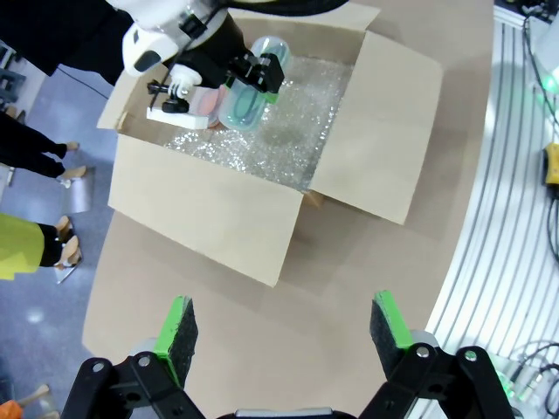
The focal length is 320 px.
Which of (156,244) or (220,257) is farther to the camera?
(156,244)

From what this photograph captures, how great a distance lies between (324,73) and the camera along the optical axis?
48.7 cm

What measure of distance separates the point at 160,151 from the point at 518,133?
68.5 centimetres

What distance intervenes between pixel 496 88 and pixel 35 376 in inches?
126.34

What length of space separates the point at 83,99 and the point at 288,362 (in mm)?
2544

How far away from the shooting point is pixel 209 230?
435 mm

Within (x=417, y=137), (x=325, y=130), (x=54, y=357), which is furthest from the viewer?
(x=54, y=357)

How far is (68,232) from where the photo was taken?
1.762 metres

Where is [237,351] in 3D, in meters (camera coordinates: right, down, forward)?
(-0.067, 0.219, 0.471)

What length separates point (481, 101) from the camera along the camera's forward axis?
411 millimetres

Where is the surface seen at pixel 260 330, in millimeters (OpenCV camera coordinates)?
(-28, 179, 466)

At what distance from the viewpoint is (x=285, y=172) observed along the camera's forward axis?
1.574ft

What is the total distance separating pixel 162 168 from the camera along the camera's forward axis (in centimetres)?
45.6

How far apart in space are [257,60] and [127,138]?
26.4 centimetres

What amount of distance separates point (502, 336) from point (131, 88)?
2.714ft

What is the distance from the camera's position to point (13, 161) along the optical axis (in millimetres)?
1422

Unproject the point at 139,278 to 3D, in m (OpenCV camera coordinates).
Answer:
(-0.262, 0.121, 0.547)

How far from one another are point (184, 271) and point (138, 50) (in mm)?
363

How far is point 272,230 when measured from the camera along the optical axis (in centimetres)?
39.7

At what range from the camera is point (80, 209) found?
1.840 m

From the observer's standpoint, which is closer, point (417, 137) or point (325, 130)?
point (417, 137)

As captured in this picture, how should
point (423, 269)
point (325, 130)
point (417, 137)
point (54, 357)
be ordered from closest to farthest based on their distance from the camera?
point (417, 137) < point (423, 269) < point (325, 130) < point (54, 357)

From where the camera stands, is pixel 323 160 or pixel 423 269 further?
pixel 423 269
